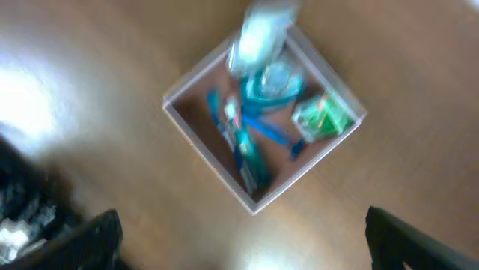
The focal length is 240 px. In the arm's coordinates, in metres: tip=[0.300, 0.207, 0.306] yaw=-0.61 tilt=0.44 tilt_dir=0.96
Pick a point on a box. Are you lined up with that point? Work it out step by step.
Box: pixel (185, 107)
Where the gripper would land: (237, 156)
Offset right in the picture: about -0.091 m
Offset up in the picture: about 0.083 m
Picture right, in the arm's axes = (cos(yaw), sin(yaw)) = (cos(-0.61), sin(-0.61)) = (0.820, -0.573)
Picture up, in the arm's axes = (-sin(yaw), cos(yaw)) = (0.573, 0.820)
Move = offset right * picture right + offset up * picture up = -0.091 * (0.820, -0.573) + 0.083 * (0.573, 0.820) = (-0.027, 0.120) m
New position = tip + move = (0.300, 0.207) + (-0.027, 0.120) = (0.273, 0.327) m
Distance to move = sqrt((-0.027)^2 + 0.120^2) = 0.123 m
Lined up (within 0.02 m)? 0.123 >= 0.02, so no
